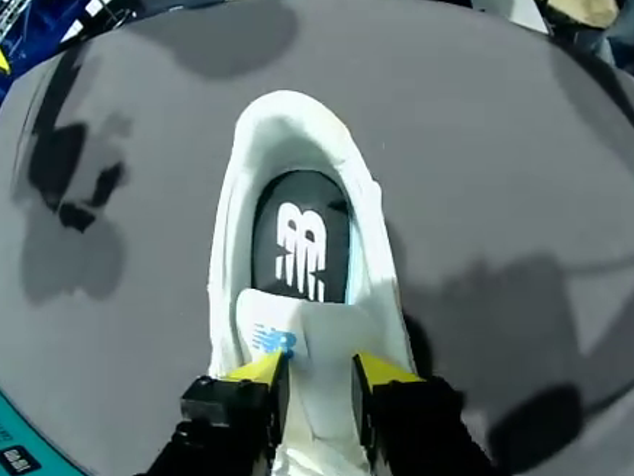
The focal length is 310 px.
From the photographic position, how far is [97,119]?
0.938 ft

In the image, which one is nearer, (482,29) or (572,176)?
(572,176)

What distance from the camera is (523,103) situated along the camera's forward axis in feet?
0.727

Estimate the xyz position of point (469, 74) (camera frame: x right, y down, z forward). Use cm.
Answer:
(14.1, -15.5, 23.4)

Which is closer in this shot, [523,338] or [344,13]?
[523,338]

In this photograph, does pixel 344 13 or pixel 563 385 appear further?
pixel 344 13

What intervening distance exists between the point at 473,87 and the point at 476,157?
0.075m

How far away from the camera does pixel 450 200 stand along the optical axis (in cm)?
21.4

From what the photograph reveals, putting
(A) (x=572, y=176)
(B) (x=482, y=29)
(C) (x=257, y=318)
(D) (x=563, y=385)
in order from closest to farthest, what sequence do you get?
1. (C) (x=257, y=318)
2. (D) (x=563, y=385)
3. (A) (x=572, y=176)
4. (B) (x=482, y=29)

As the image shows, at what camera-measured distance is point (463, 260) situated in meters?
0.205

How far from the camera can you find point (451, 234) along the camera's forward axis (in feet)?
0.688

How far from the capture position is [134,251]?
9.52 inches

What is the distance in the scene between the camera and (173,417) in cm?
20.9

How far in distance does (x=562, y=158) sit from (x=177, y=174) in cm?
34.9

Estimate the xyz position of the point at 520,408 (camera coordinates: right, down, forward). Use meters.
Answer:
(0.157, 0.134, 0.174)

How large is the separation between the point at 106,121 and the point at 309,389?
1.177 feet

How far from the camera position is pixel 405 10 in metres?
0.258

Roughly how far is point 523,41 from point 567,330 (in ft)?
1.006

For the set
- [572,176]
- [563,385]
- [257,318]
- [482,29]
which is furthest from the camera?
[482,29]

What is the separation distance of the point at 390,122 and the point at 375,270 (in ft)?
0.510

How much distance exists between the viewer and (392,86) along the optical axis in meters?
0.240

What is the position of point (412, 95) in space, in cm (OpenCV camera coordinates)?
(8.1, -12.4, 23.6)

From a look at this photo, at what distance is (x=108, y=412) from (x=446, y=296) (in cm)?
33.0
